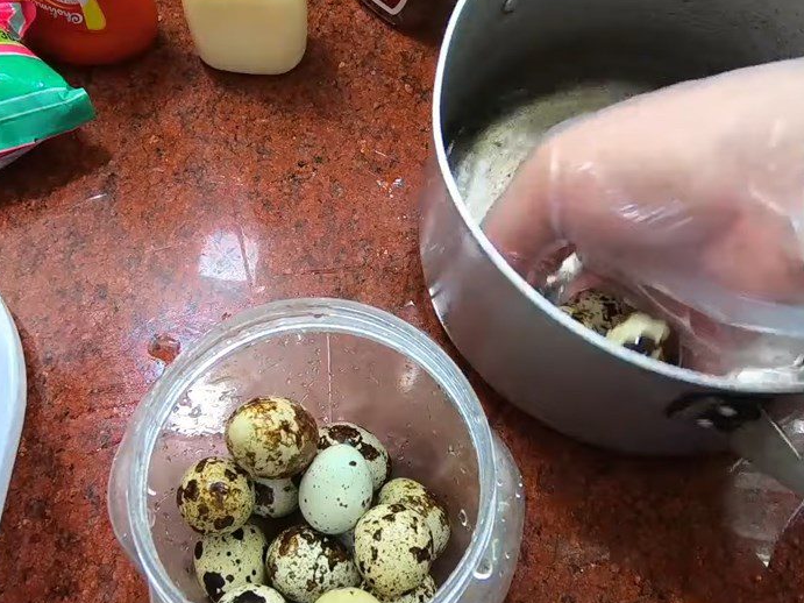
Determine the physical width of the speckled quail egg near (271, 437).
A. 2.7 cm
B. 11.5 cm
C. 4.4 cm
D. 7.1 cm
A

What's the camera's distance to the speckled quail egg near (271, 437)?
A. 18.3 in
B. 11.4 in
A

